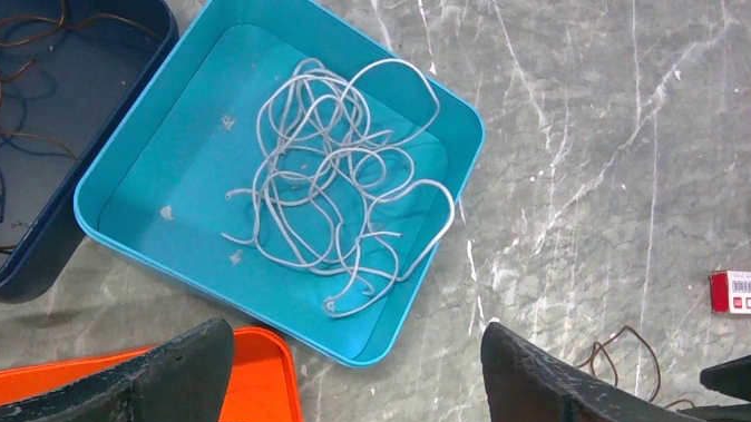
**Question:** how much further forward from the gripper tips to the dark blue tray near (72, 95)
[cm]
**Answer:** approximately 18.3 cm

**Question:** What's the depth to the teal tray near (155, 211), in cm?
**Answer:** approximately 29.4 cm

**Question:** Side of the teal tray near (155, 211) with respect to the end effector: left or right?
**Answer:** left

